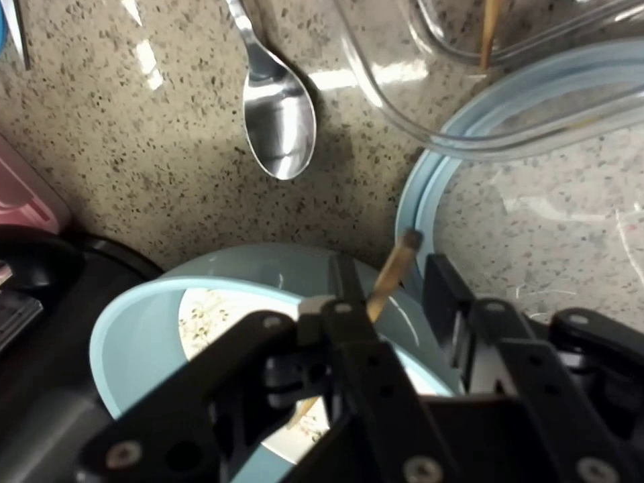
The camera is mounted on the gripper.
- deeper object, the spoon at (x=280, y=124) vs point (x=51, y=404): point (x=51, y=404)
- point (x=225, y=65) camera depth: 9.7 inches
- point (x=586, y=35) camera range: 7.5 inches
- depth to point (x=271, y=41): 9.1 inches
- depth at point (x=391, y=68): 8.7 inches
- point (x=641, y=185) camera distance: 8.5 inches
